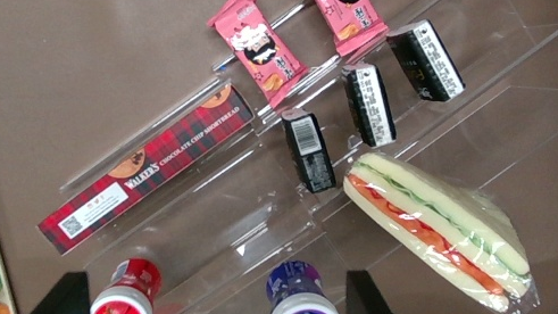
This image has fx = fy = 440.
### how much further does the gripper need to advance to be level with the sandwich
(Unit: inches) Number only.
6.6

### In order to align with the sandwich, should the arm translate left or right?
right

